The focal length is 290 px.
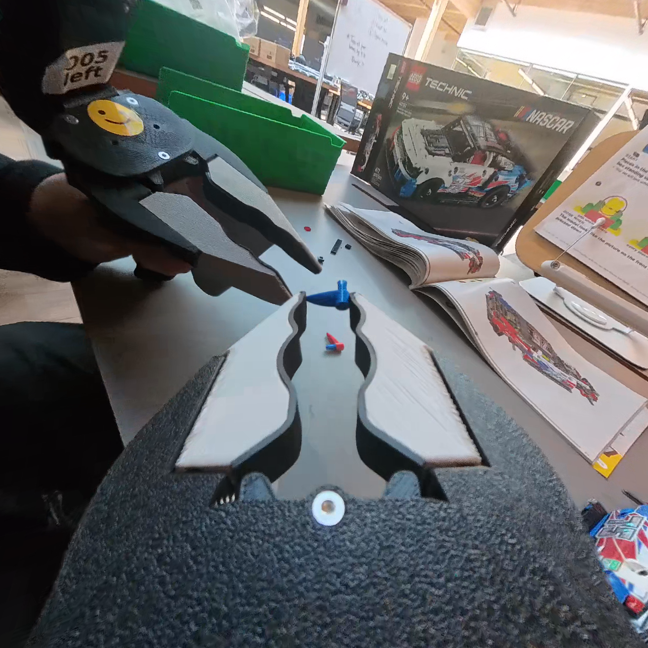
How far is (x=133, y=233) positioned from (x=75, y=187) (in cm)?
3.4

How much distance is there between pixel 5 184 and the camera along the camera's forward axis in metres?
0.188

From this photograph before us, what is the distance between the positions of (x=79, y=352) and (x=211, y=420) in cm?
31.6

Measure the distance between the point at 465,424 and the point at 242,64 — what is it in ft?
2.564

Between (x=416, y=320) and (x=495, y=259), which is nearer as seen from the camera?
(x=416, y=320)

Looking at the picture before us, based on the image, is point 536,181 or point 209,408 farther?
point 536,181

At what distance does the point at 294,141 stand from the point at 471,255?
0.343 m

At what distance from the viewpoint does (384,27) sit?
8.809 feet

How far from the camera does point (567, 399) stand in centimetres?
30.3

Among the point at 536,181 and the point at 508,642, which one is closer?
the point at 508,642

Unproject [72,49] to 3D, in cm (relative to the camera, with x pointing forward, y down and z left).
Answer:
(13.1, -12.3, 11.2)

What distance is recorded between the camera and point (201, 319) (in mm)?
240

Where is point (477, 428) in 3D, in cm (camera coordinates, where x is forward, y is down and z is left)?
(7.0, 2.6, -3.8)

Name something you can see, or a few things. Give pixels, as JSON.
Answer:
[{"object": "book", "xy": [469, 279]}]

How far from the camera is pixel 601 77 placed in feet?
15.422

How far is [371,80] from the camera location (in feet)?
9.776

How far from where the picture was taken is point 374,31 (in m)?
2.663

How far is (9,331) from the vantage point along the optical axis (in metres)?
0.302
